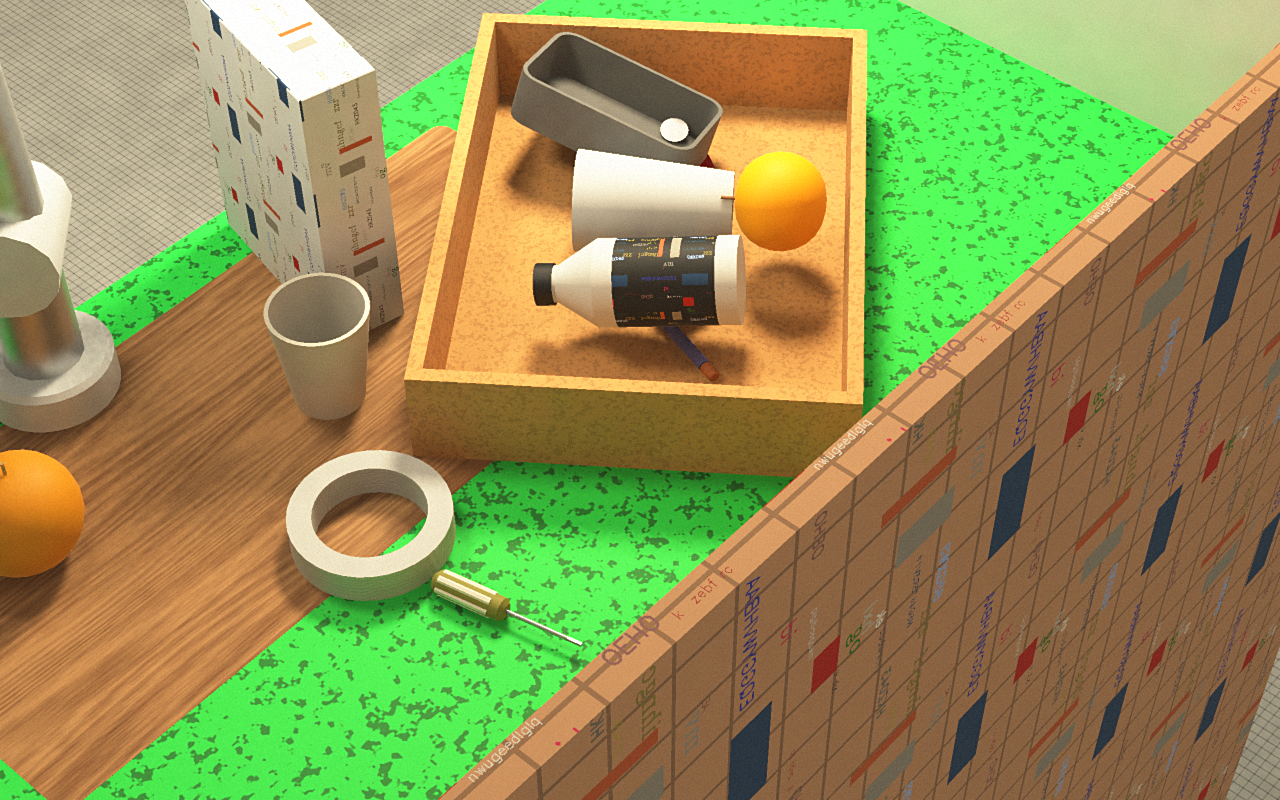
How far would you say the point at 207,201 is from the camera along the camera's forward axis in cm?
291.3

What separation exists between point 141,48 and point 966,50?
1.73 meters

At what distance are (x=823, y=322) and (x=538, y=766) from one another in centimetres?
72.8

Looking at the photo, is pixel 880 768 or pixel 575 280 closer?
pixel 880 768

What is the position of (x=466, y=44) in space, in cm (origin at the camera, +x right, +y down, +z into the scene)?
(-25.7, -52.6, 315.1)

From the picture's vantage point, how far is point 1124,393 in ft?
3.97

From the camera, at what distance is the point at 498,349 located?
59.67 inches

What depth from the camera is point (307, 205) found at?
1.44 metres

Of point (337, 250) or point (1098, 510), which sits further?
point (337, 250)

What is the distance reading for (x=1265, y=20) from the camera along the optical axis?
155.8 cm

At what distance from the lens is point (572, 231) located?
1.53 meters

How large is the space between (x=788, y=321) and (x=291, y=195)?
36.3 cm

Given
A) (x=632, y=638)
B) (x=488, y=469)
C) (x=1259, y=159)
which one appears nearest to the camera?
(x=632, y=638)

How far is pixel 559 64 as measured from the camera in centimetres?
166.2

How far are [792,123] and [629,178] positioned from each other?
212 millimetres

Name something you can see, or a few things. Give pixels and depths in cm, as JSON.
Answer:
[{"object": "bottle", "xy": [650, 281], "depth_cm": 145.2}]

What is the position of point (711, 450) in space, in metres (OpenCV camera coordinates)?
(0.048, 0.034, 1.422)

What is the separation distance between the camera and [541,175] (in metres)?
1.65
